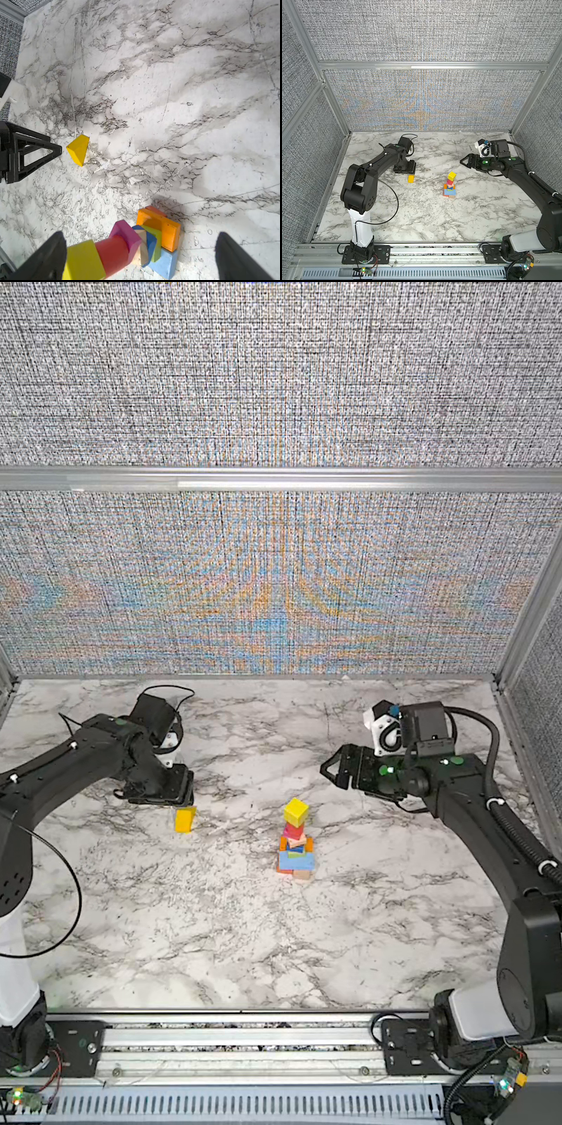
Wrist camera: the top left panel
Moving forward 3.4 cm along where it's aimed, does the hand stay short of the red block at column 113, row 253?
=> yep
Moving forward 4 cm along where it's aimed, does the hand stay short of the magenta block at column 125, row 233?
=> yep
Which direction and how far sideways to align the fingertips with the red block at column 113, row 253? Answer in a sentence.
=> Measured sideways from the fingers, the position of the red block at column 113, row 253 is 2.4 cm to the left.
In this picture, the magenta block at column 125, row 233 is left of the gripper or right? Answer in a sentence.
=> For alignment with the magenta block at column 125, row 233, the direction of travel is left.
